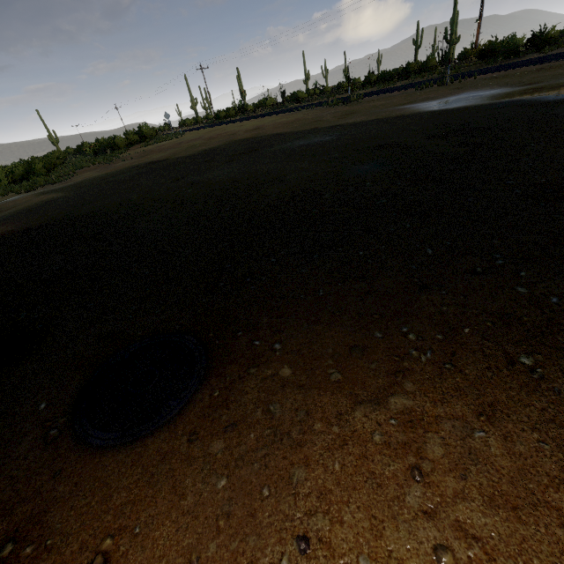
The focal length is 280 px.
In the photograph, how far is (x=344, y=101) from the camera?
63.8ft

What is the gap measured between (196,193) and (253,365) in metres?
5.62

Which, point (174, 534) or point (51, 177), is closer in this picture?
point (174, 534)

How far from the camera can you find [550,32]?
20.6m

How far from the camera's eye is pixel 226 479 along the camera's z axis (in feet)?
4.20

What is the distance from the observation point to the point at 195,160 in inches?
468

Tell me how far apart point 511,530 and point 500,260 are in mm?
1777

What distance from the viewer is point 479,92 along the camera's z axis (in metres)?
10.7

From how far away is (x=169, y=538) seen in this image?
3.74 ft

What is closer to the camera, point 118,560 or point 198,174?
point 118,560

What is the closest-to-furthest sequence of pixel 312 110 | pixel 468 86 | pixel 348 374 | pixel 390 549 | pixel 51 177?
pixel 390 549
pixel 348 374
pixel 468 86
pixel 51 177
pixel 312 110

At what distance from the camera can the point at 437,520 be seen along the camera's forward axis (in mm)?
1003

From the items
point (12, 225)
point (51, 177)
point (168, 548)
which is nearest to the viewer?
point (168, 548)

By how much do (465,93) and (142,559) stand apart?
51.2 ft

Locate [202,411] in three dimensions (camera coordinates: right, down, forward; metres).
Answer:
(-0.45, 0.74, 1.61)

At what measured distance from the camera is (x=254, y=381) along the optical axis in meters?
1.71

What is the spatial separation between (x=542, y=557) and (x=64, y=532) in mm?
1822

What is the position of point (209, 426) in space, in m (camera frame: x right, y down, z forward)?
(-0.39, 0.78, 1.52)

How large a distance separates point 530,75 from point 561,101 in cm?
738

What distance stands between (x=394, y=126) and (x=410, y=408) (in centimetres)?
909

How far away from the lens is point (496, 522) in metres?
0.98

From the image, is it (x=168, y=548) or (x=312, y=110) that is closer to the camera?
(x=168, y=548)

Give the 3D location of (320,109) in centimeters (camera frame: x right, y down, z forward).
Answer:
(274, -1231, 2016)
